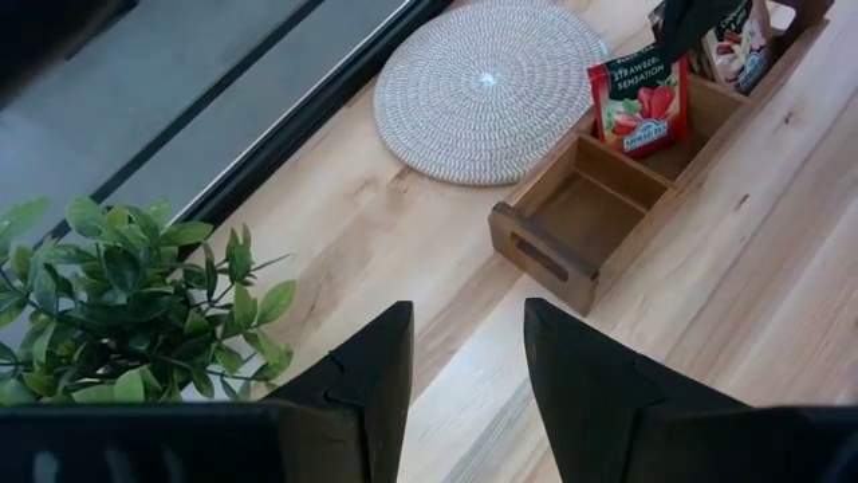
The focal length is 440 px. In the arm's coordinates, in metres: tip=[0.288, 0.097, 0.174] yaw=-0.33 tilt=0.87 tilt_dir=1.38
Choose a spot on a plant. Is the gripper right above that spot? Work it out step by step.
Plant: pixel (121, 295)
Where the gripper would land: (496, 418)
Offset right in the picture ≈ -0.174 m
Offset up in the picture ≈ 0.044 m
Picture right, in the arm's axes = (cos(yaw), sin(yaw)) = (cos(-0.33), sin(-0.33)) = (0.946, -0.324)
Picture up, in the arm's axes = (-sin(yaw), cos(yaw)) = (0.324, 0.946)
Move = offset right * picture right + offset up * picture up = -0.174 * (0.946, -0.324) + 0.044 * (0.324, 0.946) = (-0.150, 0.098) m
Target = tip + move = (0.288, 0.097) + (-0.150, 0.098) = (0.138, 0.195) m
Distance to move = sqrt((-0.150)^2 + 0.098^2) = 0.179 m
Lined up (within 0.02 m)? 0.179 >= 0.02, so no
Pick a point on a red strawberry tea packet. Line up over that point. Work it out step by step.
Red strawberry tea packet: pixel (641, 99)
Where the gripper would land: (496, 418)
Offset right in the picture ≈ 0.108 m
Offset up in the picture ≈ 0.179 m
Picture right, in the arm's axes = (cos(yaw), sin(yaw)) = (cos(-0.33), sin(-0.33)) = (0.946, -0.324)
Picture up, in the arm's axes = (-sin(yaw), cos(yaw)) = (0.324, 0.946)
Move = offset right * picture right + offset up * picture up = 0.108 * (0.946, -0.324) + 0.179 * (0.324, 0.946) = (0.160, 0.134) m
Target = tip + move = (0.288, 0.097) + (0.160, 0.134) = (0.448, 0.231) m
Distance to move = sqrt(0.160^2 + 0.134^2) = 0.209 m
Lined up before moving (within 0.02 m)? 0.209 >= 0.02, so no
